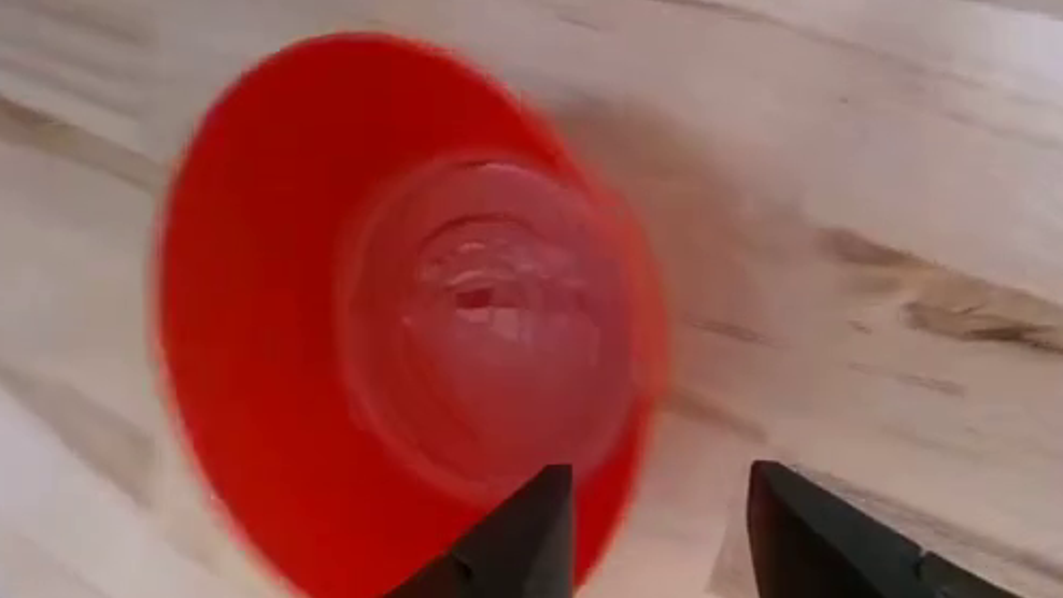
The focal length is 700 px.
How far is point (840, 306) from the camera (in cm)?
14.3
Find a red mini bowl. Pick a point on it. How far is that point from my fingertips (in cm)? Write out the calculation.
Where the fingertips would meet: at (671, 492), depth ≈ 10.9 cm
Red mini bowl: at (414, 336), depth ≈ 18.6 cm
Ahead = object depth - fingertip depth = 18.6 - 10.9 = 7.7 cm
Right of the fingertips ≈ -6.1 cm
Down from the fingertips ≈ -2.9 cm
Straight-line distance = √(ahead² + right² + down²) = √(7.7² + (-6.1)² + (-2.9)²) = 10.2 cm
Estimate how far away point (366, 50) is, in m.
0.13
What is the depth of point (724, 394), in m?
0.16
